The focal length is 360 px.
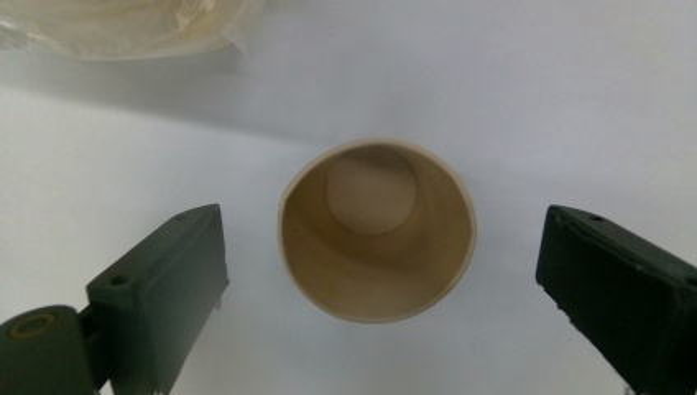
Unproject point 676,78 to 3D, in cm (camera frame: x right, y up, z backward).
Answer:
(17.6, 6.4, -19.0)

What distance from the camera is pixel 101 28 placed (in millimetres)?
98

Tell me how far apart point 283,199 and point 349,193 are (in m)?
0.081

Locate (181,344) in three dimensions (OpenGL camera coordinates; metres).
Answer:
(-0.034, -0.030, -0.072)

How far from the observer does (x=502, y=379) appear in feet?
0.776

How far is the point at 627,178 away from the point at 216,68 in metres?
0.241

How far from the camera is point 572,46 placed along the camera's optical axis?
0.620ft

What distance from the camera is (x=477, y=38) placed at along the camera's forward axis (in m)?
0.190

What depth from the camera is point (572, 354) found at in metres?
0.230

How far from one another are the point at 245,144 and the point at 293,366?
15.0cm

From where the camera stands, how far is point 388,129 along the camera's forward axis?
0.202 metres

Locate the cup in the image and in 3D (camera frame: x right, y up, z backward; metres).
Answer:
[377,229], at (0.017, -0.019, -0.212)

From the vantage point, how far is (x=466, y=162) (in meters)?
0.205

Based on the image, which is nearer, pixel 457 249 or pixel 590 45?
pixel 457 249

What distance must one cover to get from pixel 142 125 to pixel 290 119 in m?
0.087

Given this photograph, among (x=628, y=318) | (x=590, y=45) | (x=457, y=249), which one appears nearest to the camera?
(x=628, y=318)

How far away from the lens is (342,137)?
0.204m

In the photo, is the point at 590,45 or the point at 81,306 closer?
the point at 590,45
